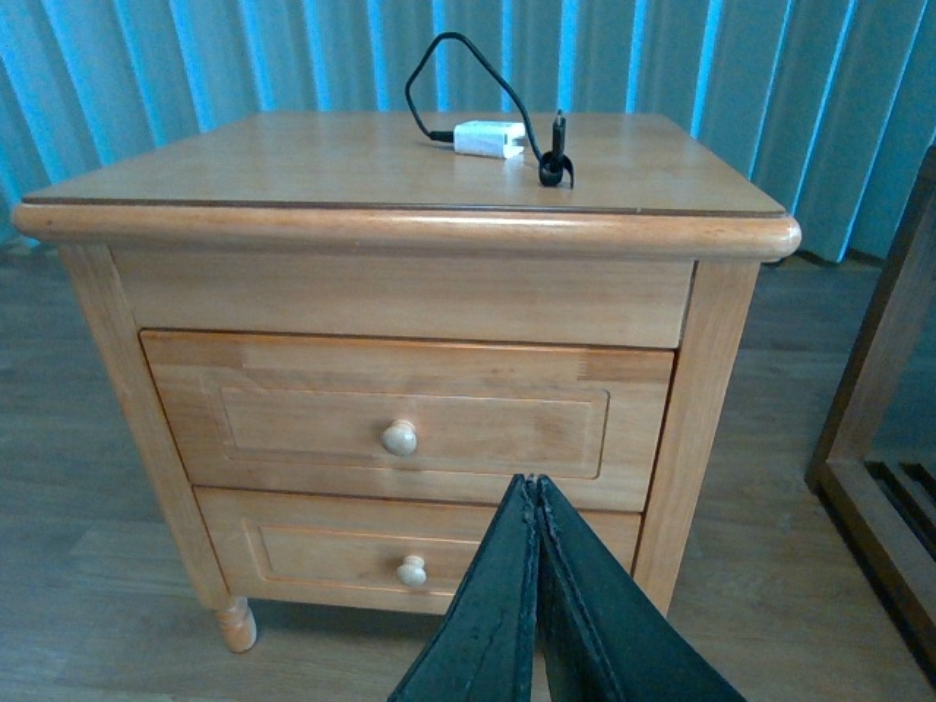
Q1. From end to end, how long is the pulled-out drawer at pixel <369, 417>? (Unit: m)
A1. About 0.364 m

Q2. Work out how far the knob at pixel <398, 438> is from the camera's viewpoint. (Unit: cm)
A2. About 41.2 cm

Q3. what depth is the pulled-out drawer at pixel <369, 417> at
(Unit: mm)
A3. About 426 mm

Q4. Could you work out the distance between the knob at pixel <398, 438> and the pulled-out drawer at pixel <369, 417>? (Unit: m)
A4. About 0.030 m

